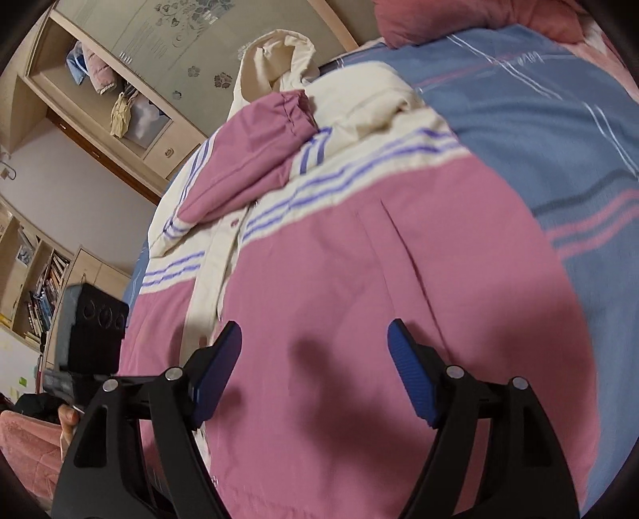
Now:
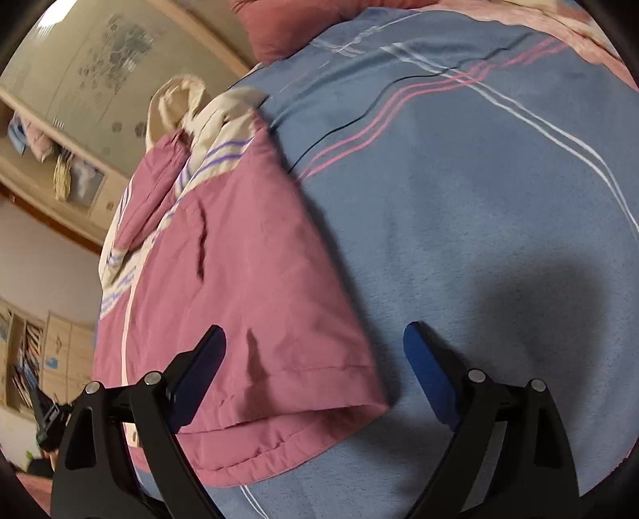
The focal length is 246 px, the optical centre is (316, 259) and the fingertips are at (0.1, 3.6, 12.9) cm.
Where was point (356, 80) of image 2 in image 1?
[557, 131]
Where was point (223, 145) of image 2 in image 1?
[412, 136]
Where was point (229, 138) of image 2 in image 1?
[420, 130]
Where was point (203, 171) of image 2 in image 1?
[384, 162]
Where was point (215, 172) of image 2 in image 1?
[403, 167]
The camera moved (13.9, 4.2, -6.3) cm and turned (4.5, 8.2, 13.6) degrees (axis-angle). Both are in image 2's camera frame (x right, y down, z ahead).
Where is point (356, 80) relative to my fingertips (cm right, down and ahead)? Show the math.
In image 1: (557, 131)
Lens distortion: too large to triangulate
Estimated depth: about 21.6 cm
Right of the camera: about 4.4 cm
Down from the camera: about -19.8 cm
From the fingertips = (right, down, depth) - fingertips = (4.4, -19.8, 21.6) - (0.1, 3.6, 12.9) = (4.3, -23.4, 8.7) cm
Between the fingers? no
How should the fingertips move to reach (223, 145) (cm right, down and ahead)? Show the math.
In image 1: (412, 136)
Lens distortion: too large to triangulate
Estimated depth: about 27.3 cm
Right of the camera: about -11.9 cm
Down from the camera: about -14.7 cm
From the fingertips = (right, down, depth) - fingertips = (-11.9, -14.7, 27.3) - (0.1, 3.6, 12.9) = (-12.0, -18.3, 14.4) cm
Between the fingers? no
